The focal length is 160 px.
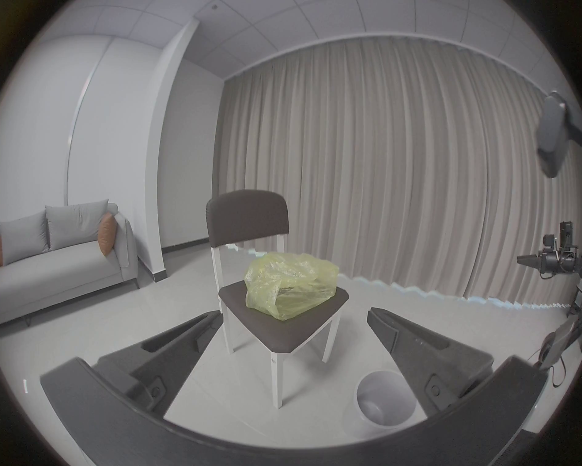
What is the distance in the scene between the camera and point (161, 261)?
1.235 metres

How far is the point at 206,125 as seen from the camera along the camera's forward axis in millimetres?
2032

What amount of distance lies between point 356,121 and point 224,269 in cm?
209.1

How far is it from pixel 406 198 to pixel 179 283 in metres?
2.188

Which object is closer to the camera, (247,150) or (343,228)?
(343,228)

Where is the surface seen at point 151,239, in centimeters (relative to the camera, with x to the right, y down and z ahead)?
(-124.8, 5.7, 113.3)

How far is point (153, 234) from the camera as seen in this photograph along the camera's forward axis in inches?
44.87

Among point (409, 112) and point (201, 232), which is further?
point (201, 232)

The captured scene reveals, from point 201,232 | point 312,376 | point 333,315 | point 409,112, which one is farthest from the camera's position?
point 201,232

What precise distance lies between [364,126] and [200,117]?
2.320m

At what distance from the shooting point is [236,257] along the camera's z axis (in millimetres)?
2024

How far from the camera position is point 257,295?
432mm

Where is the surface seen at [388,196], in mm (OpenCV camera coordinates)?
(887, -331, 1287)

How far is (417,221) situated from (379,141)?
815 mm

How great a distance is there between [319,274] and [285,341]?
25.7cm

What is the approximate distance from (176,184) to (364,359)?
2.668 m

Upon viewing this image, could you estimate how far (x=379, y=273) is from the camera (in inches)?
56.99

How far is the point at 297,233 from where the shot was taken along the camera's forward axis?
1833 millimetres

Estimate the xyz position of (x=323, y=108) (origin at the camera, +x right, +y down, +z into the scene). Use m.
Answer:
(0.353, -1.349, 1.428)

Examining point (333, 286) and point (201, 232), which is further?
point (201, 232)

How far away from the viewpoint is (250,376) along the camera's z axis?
1.851ft

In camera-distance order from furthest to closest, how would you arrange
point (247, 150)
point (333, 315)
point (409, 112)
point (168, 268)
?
point (247, 150) → point (168, 268) → point (409, 112) → point (333, 315)

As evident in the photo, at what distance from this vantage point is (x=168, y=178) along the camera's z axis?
1.732 metres
